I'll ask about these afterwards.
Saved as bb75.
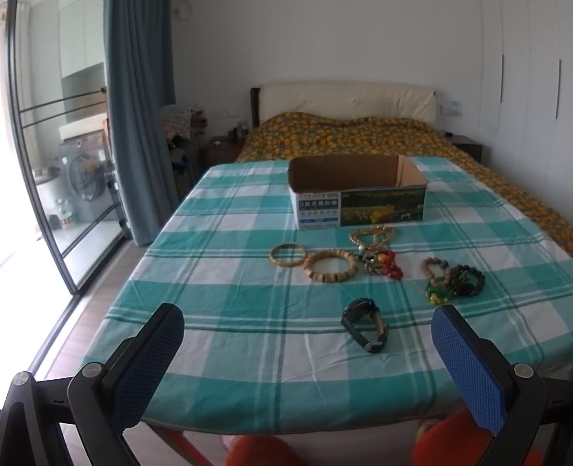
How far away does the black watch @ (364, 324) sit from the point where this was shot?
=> Roughly 0.37 m.
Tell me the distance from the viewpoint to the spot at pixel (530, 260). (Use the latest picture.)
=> Looks like 0.43 m.
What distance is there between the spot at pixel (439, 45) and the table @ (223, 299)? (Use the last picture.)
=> Approximately 3.06 m.
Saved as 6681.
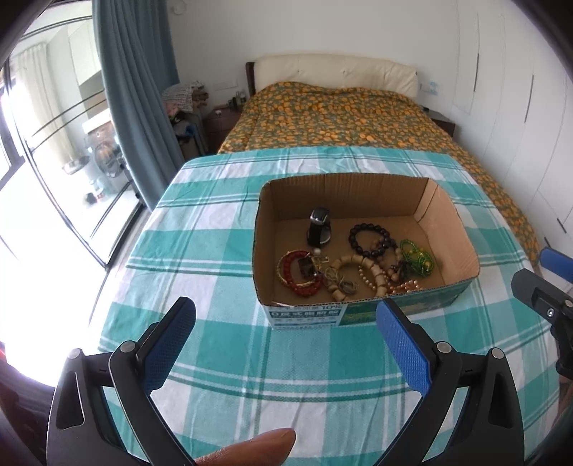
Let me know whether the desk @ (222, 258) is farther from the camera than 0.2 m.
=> Yes.
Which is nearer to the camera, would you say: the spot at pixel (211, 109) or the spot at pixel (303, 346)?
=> Going with the spot at pixel (303, 346).
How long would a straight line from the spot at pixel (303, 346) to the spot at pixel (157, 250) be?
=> Roughly 0.32 m in a straight line.
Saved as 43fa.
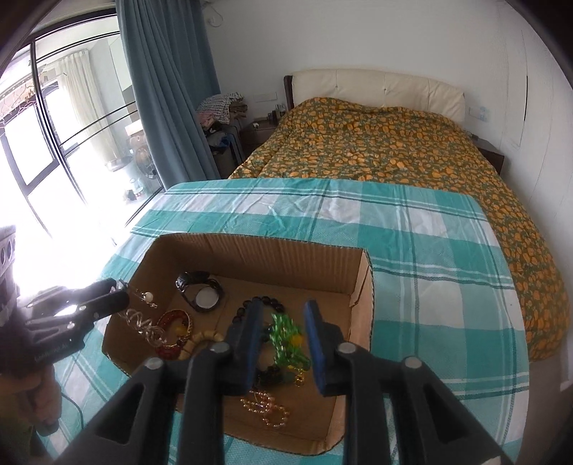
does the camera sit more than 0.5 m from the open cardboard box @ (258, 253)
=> No.
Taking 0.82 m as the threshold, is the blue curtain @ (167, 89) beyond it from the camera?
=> Yes.
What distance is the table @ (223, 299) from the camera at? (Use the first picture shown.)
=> Roughly 0.43 m from the viewpoint.
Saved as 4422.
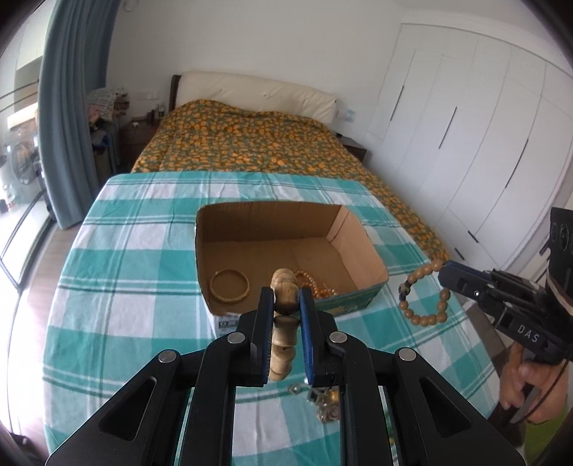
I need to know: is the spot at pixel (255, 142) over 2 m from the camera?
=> No.
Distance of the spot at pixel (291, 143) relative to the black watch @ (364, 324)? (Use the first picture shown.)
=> Around 2.05 m.
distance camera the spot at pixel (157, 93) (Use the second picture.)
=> Estimated at 1.25 m.
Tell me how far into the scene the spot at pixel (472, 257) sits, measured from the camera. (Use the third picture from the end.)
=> The camera is 0.22 m from the spot at pixel (472, 257).
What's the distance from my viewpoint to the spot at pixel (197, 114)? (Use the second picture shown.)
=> Maybe 1.83 m.
